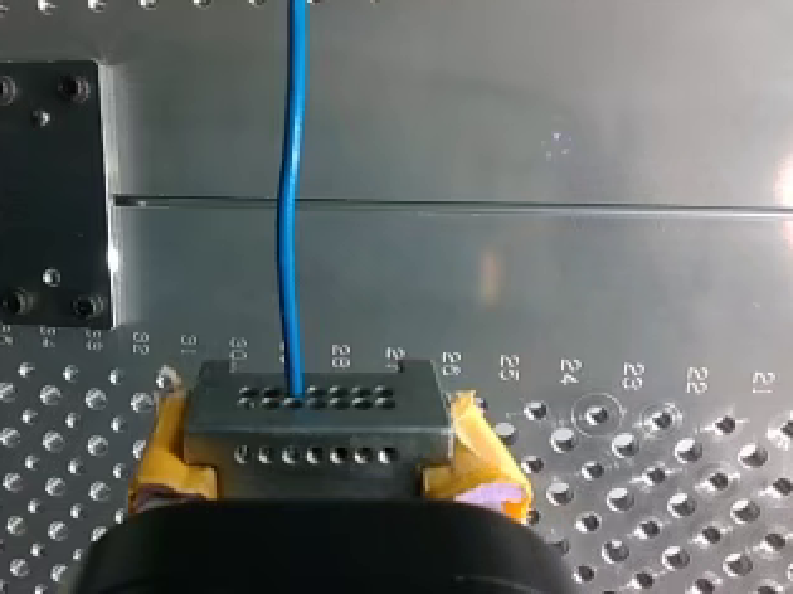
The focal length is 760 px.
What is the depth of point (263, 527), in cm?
8.2
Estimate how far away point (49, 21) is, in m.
0.278
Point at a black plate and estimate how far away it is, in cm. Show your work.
Pixel: (49, 190)
Edge pixels: (40, 64), (51, 326)
Size in the image = sqrt((51 - 40)^2 + (326 - 64)^2) = 262 px
Physical size ≈ 9.8 cm
Distance = focal length * physical size / size in the image = 760 * 9.8 / 262 = 28.4 cm
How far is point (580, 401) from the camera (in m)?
0.263
